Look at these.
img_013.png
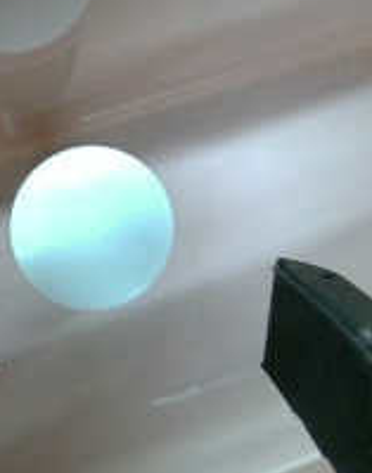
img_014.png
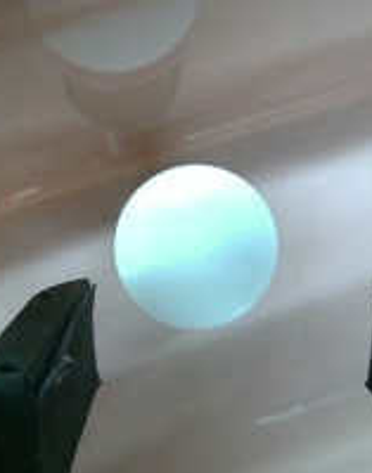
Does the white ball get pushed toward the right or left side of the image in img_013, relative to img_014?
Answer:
left
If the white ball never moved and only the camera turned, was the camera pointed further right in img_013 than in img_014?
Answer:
yes
